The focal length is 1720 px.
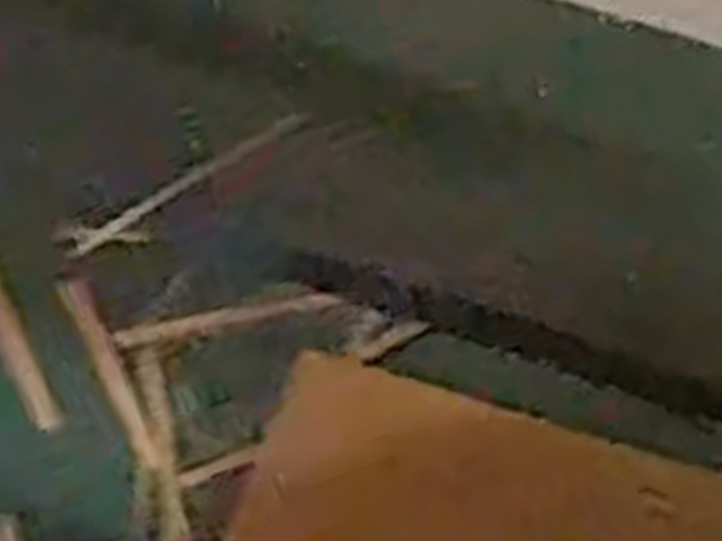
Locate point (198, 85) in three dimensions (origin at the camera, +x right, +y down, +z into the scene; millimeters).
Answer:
(-87, -99, 928)

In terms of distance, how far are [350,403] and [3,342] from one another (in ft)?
0.62

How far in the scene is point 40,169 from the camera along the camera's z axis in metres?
0.94

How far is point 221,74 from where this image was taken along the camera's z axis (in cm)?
92.5

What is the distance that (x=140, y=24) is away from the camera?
0.93m

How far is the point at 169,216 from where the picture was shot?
0.93 metres

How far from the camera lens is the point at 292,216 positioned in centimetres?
92.6

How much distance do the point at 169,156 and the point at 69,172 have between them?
0.06 meters

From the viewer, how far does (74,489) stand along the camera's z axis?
89.5 centimetres

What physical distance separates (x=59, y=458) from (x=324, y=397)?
14.3cm

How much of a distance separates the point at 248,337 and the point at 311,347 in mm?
34

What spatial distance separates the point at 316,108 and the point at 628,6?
0.33 metres

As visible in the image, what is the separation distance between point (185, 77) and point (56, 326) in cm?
15.1

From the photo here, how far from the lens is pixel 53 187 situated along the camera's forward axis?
934mm

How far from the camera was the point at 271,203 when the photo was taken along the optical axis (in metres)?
0.93

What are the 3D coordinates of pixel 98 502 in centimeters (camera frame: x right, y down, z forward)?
(-13.6, 12.0, 88.9)

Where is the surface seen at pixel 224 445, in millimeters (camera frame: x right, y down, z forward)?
(-72, 92, 905)

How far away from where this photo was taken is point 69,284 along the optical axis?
0.93 metres
